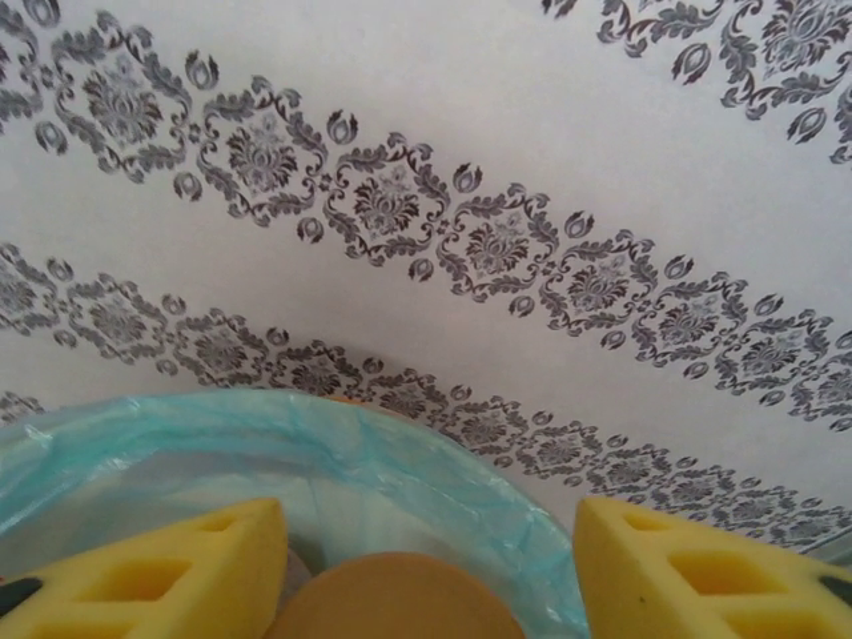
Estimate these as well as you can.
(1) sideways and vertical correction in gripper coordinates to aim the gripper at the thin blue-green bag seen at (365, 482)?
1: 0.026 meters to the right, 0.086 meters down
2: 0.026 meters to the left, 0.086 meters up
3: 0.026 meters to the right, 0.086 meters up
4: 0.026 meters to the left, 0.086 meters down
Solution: 4
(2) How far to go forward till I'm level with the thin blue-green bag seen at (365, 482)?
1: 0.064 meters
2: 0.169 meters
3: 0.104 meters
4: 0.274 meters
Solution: 3
